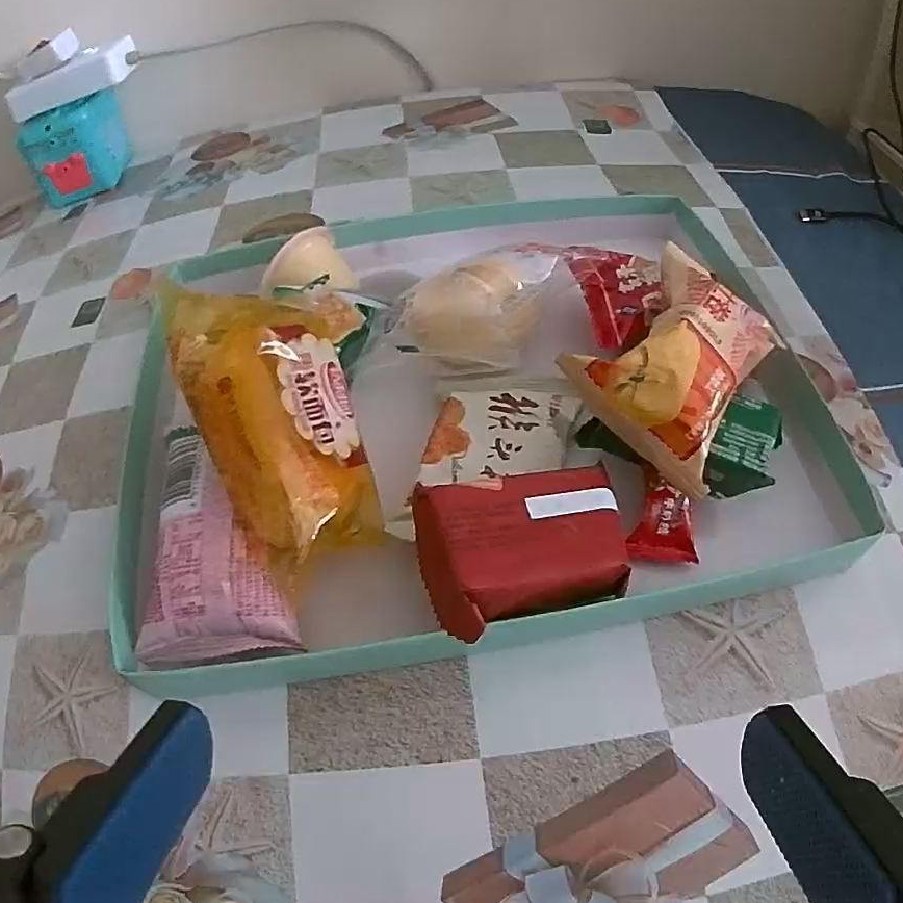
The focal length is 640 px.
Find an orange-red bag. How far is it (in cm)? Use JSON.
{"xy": [679, 369], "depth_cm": 20.6}
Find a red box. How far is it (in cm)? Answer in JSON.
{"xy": [523, 541], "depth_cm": 19.7}
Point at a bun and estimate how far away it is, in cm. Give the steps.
Position in the image: (476, 312)
Opposite edges: (424, 278), (538, 319)
Apparent span = √((538 - 424)² + (319 - 278)²) = 121 px
Real span ≈ 5.2 cm
Depth = focal length × real span / apparent span = 640 × 5.2 / 121 = 27.5 cm
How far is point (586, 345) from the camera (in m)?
0.299
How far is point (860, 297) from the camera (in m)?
0.329
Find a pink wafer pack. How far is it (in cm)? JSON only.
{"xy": [211, 577], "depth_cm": 20.4}
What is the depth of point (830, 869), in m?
0.068
